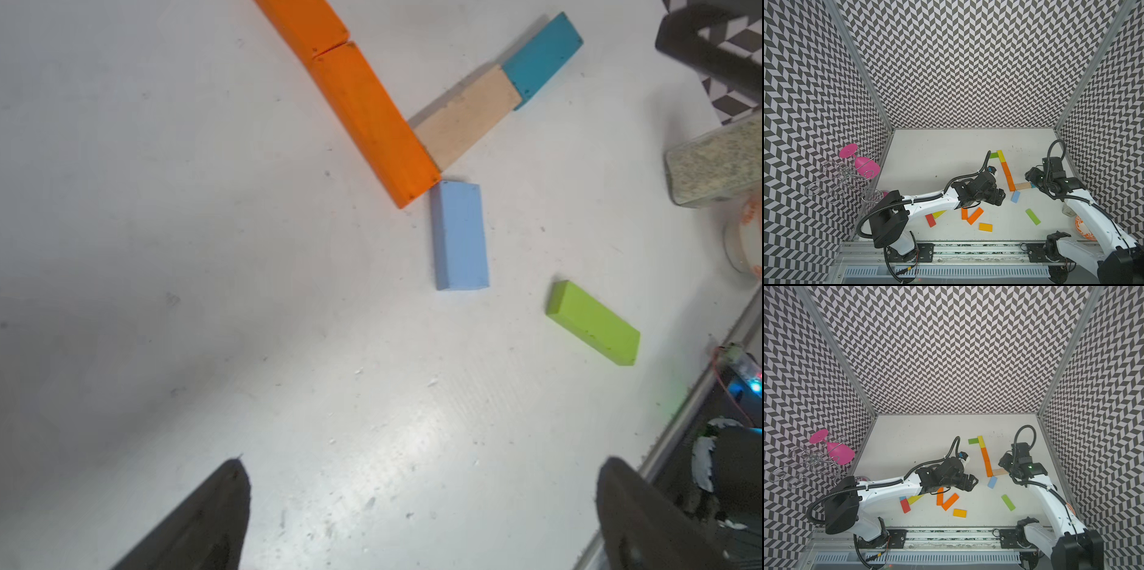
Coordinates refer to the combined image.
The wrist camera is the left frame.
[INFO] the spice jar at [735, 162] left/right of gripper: Right
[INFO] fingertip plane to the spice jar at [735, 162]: 241 mm
